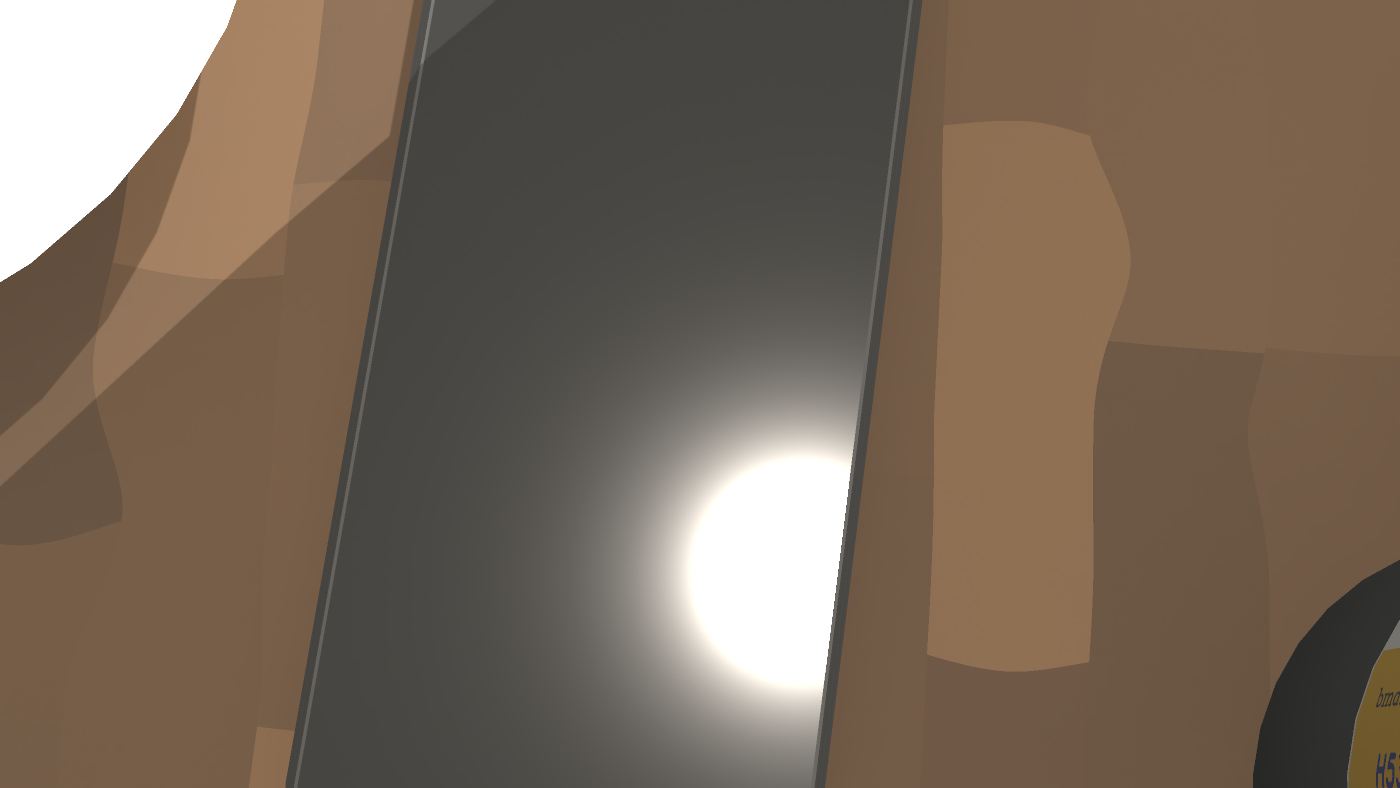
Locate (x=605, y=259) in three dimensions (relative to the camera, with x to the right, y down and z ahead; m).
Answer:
(-0.013, -0.019, 0.278)

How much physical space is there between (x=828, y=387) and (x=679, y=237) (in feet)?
0.099

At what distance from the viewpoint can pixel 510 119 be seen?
0.282 meters

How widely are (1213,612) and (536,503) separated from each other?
0.317 feet

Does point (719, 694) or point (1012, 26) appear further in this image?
point (1012, 26)

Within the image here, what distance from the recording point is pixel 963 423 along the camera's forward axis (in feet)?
0.925

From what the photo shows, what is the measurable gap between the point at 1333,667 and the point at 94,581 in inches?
6.66

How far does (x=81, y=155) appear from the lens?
26.7 centimetres

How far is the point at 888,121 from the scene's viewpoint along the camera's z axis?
28.2 centimetres

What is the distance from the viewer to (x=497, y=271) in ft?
0.910

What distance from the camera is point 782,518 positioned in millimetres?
271

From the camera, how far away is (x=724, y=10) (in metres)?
0.285

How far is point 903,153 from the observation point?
0.928 feet

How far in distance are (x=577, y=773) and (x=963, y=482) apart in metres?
0.068

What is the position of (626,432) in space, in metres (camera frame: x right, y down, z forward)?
(-0.010, 0.005, 0.273)

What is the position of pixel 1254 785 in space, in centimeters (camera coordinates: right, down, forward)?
(7.7, 5.4, 27.2)

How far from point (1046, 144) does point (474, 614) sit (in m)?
0.108

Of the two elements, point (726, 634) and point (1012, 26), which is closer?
point (726, 634)

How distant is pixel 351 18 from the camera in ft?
0.962
